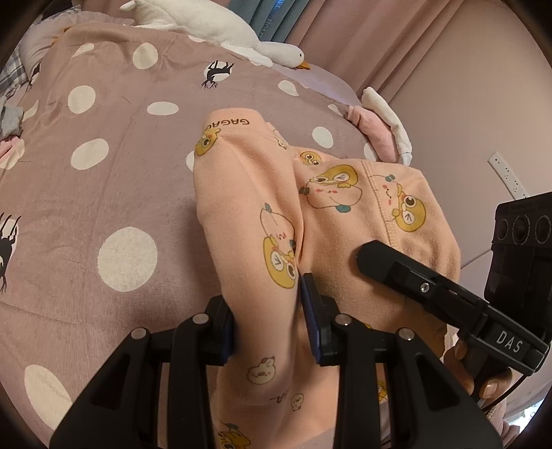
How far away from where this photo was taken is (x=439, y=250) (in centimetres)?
9.8

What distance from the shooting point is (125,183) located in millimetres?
213

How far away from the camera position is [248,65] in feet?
1.47

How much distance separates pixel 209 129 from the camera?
117 millimetres

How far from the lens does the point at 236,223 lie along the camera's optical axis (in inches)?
3.66

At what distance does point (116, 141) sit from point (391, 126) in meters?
0.69

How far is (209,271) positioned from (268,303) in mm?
136

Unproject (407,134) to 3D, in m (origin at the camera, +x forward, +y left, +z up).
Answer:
(1.117, -0.877, 0.608)

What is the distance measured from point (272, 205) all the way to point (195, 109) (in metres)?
0.38

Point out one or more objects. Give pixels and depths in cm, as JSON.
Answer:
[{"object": "peach garment", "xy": [262, 214], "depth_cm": 10.4}, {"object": "dotted bedspread", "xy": [114, 193], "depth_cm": 19.8}]

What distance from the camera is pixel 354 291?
10.8 cm

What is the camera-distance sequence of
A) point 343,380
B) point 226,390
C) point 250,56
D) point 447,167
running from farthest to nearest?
point 447,167 > point 250,56 > point 226,390 > point 343,380

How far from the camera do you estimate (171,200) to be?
231 mm

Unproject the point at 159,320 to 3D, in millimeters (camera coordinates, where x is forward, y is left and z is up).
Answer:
(153, 103, -83)

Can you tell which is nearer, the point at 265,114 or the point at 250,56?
the point at 265,114

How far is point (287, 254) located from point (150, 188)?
21.1 centimetres

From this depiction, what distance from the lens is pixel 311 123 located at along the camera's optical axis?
511mm

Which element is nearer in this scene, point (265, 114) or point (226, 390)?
point (226, 390)
